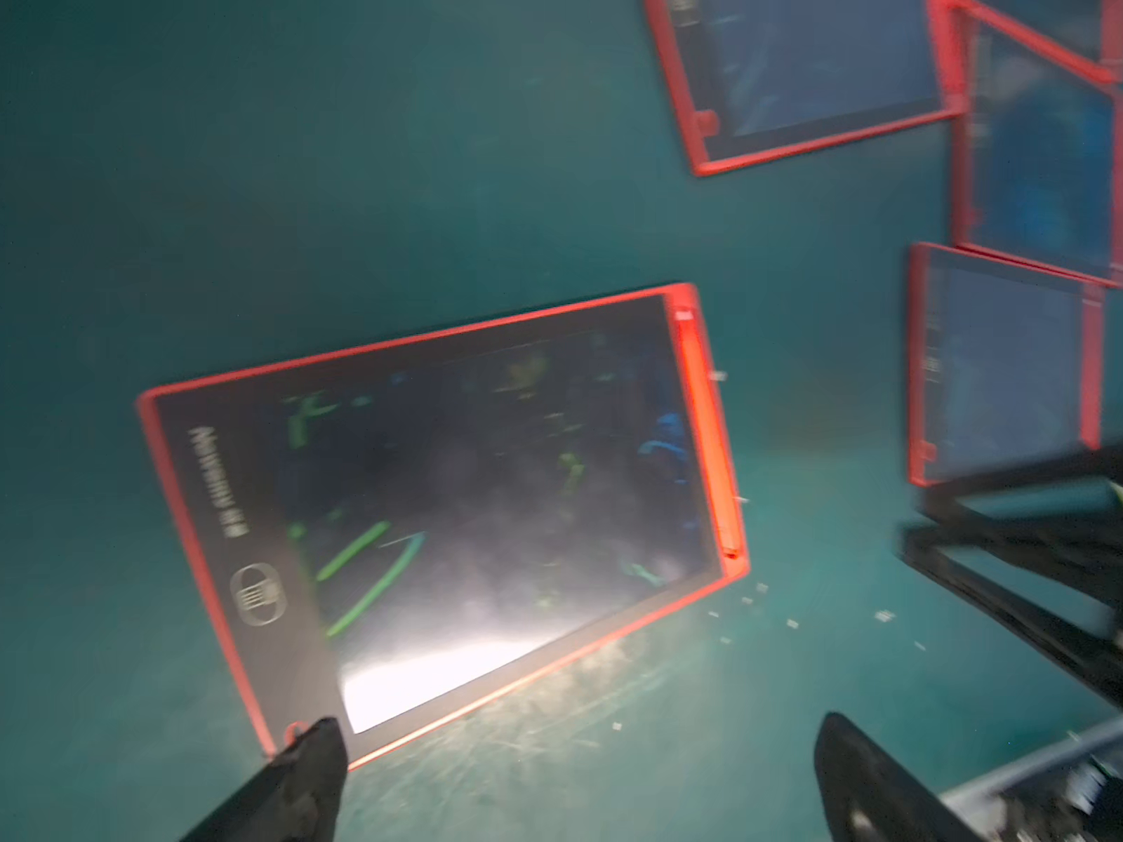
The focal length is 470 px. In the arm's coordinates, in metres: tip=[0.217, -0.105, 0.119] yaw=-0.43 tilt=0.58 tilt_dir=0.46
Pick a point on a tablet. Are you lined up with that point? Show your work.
Tablet: pixel (450, 504)
Where the gripper would land: (482, 573)
Error right in the image: about -0.012 m
Error up in the image: about 0.028 m
Image right, in the arm's axes = (cos(yaw), sin(yaw)) = (cos(-0.43), sin(-0.43)) = (0.909, -0.417)
Image up, in the arm's axes = (-sin(yaw), cos(yaw)) = (0.417, 0.909)
Move = error right * image right + error up * image up = -0.012 * (0.909, -0.417) + 0.028 * (0.417, 0.909) = (0.001, 0.030) m
Target = tip + move = (0.217, -0.105) + (0.001, 0.030) = (0.218, -0.075) m
Length of the move = sqrt(0.001^2 + 0.030^2) = 0.030 m
Lined up (within 0.02 m)? 0.030 >= 0.02, so no
